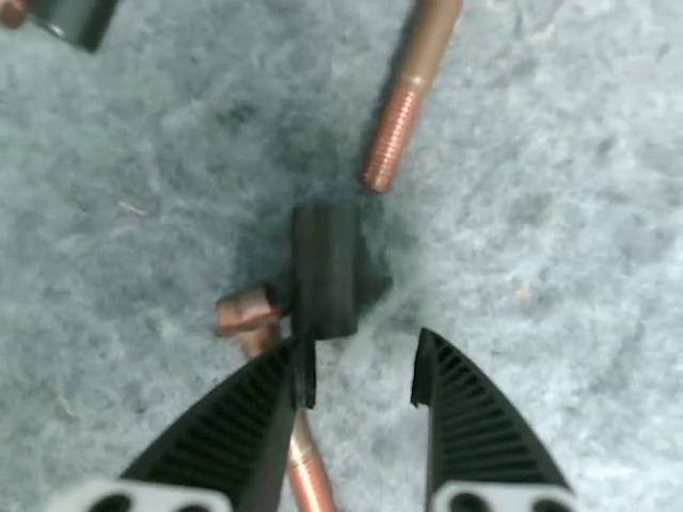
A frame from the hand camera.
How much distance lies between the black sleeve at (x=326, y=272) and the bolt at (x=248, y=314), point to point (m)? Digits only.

0.023

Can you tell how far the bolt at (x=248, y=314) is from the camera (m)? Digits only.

0.126

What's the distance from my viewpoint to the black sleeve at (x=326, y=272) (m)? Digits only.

0.125

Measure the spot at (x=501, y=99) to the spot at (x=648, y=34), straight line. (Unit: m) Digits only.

0.044

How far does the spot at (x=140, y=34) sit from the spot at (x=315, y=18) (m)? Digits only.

0.048

